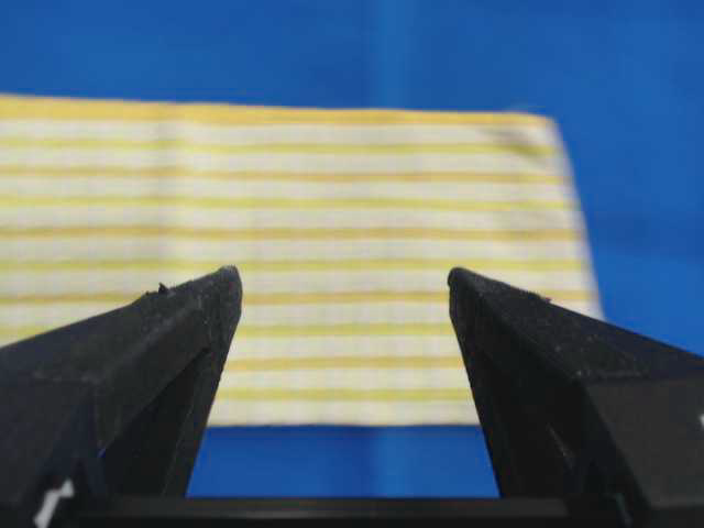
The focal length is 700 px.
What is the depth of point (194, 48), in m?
0.308
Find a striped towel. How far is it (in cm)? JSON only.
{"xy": [331, 198], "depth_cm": 29.3}
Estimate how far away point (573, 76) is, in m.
0.325
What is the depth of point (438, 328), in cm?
28.3
